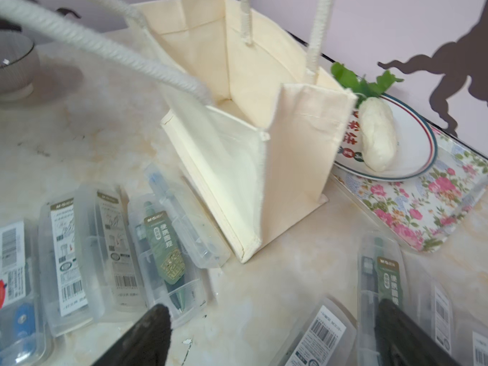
Query: do i go right to grab the floral tray at <432, 204>?
Options: Yes | No
Result: Yes
Query: what is distance of the white plate at <414, 140> to the camera
Options: 509 mm | 721 mm | 1021 mm | 359 mm
Result: 359 mm
Query: to reach the white plate at <414, 140> do the jaws go right?
Options: Yes | No
Result: Yes
Query: How far does the hand have to reach forward to get level with the floral tray at <432, 204>?
Options: 138 mm | 205 mm
Result: 205 mm
